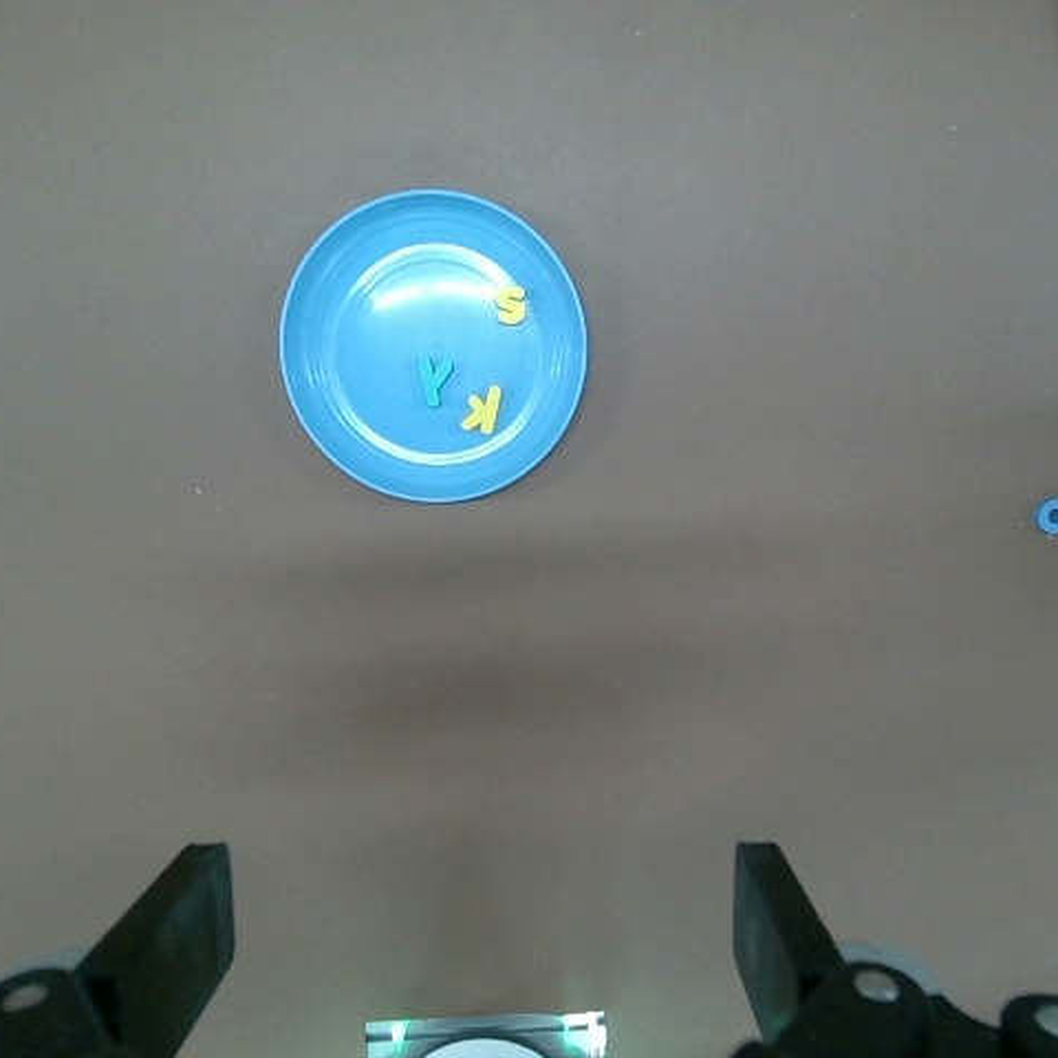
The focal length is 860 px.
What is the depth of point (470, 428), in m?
0.579
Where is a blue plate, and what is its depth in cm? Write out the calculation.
Position in the image: (360, 355)
Opposite edges: (322, 234), (545, 457)
Apparent size = √((545 - 322)² + (457 - 234)²) = 315 px
Real size ≈ 20.0 cm
Depth = focal length · real size / apparent size = 860 · 20.0 / 315 = 54.6 cm
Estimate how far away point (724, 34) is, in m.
0.538
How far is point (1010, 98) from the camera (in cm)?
55.2
